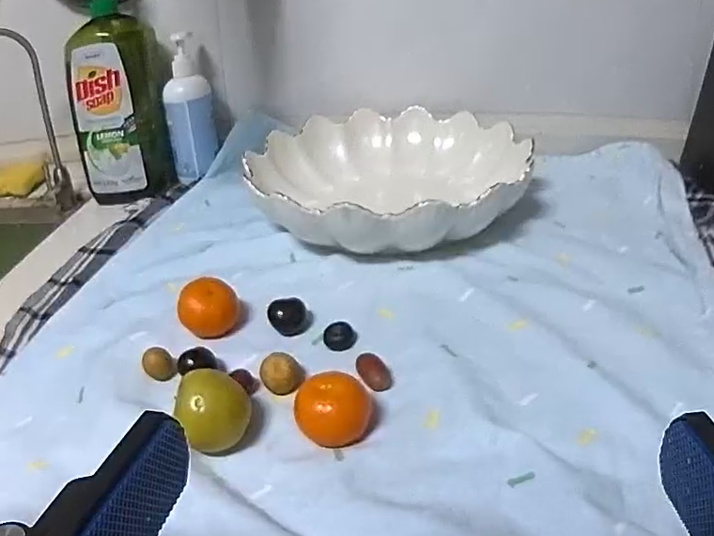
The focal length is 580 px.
- Suppose someone stood far beyond both objects, looking straight back toward the camera. Which would be farther from them, the green dish soap bottle at column 111, row 85 or the orange at column 334, row 411?
- the orange
- If the camera focused exactly on the green dish soap bottle at column 111, row 85, would the orange at column 334, row 411 be blurred because it lies in front of the focus or behind the focus?
- in front of the focus
- If the orange at column 334, row 411 slid steadily leftward across the picture while the green dish soap bottle at column 111, row 85 stayed put, would their side-to-side gap shrink at first?
- yes
- If some code reports x(the orange at column 334, row 411) > x(the green dish soap bottle at column 111, row 85) for this photo, which way across the image, right or left, does its x-axis run?
- right
